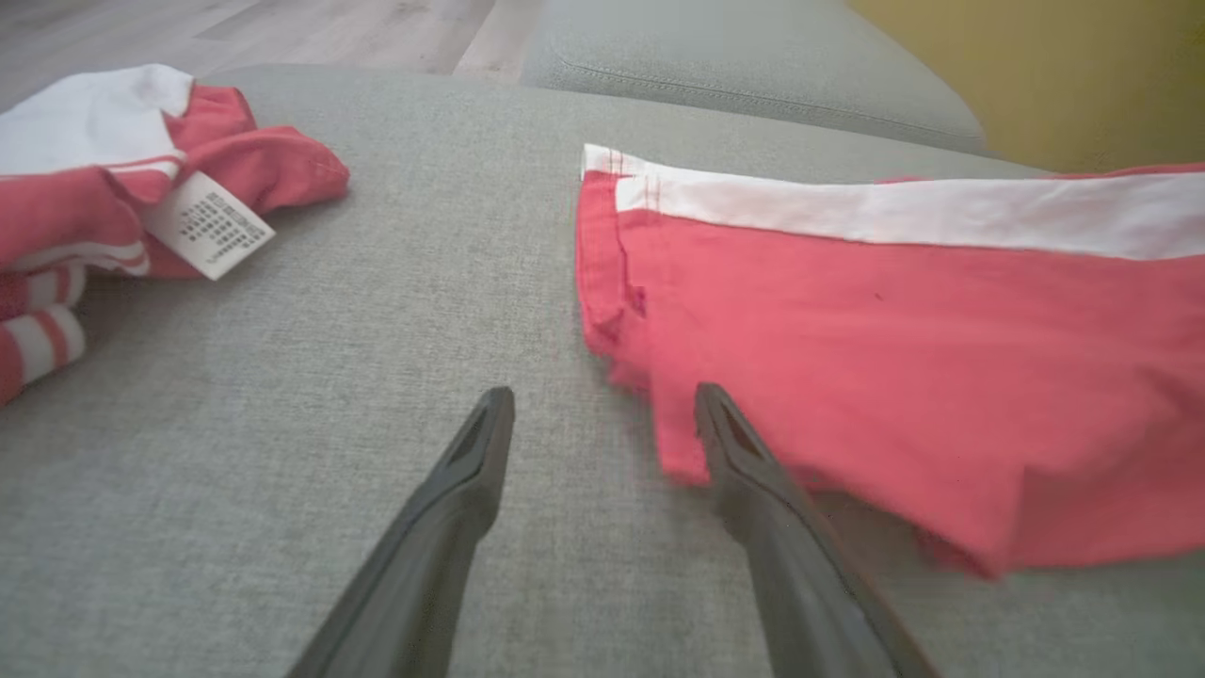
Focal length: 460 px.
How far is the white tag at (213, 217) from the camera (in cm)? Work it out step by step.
Physical size ≈ 2.5 cm
Endpoints: (182, 256), (232, 195)
Size in the image = √((232 - 182)² + (256 - 195)²) = 79 px
Distance = focal length × physical size / size in the image = 460 × 2.5 / 79 = 14.6 cm
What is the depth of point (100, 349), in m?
0.130
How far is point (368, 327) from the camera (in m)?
0.146
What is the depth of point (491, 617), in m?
0.103
